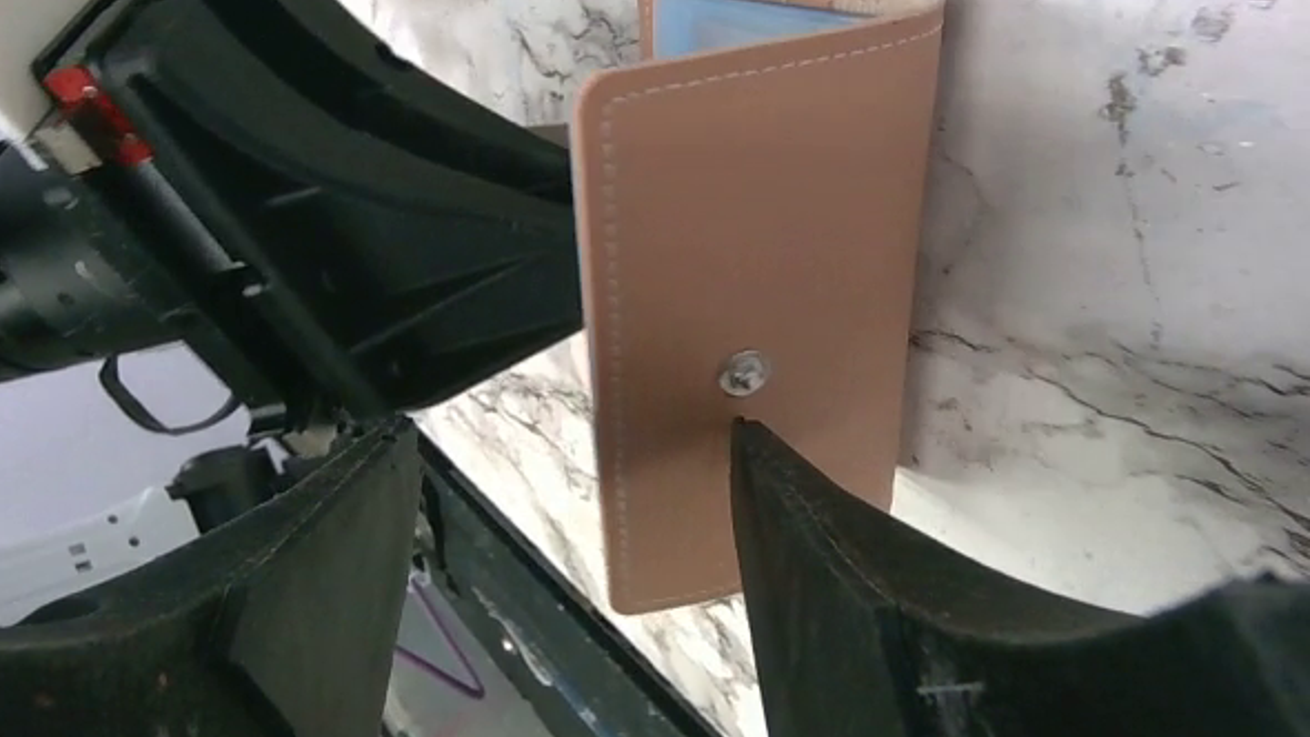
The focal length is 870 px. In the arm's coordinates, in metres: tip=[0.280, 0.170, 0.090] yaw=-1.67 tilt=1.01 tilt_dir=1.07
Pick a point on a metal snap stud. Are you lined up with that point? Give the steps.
Metal snap stud: at (747, 376)
Where the gripper would land if it went straight down: (875, 308)
Gap right in the image ~ 0.016 m (measured parallel to the ground, though from here the point appears left of the landing spot)
Gap up in the image ~ 0.012 m (measured parallel to the ground, though from here the point appears below the landing spot)
Image right, in the arm's axes = (cos(yaw), sin(yaw)) = (cos(-1.67), sin(-1.67)) = (-0.099, -0.995)
Image up, in the arm's axes = (-sin(yaw), cos(yaw)) = (0.995, -0.099)
Move = gap right * image right + gap up * image up = 0.016 * (-0.099, -0.995) + 0.012 * (0.995, -0.099) = (0.010, -0.017) m
New position = tip + move = (0.280, 0.170) + (0.010, -0.017) = (0.290, 0.153) m
Length of the move = sqrt(0.010**2 + (-0.017)**2) = 0.01972 m
Lined up (within 0.02 m)? 0.01972 < 0.02, so yes
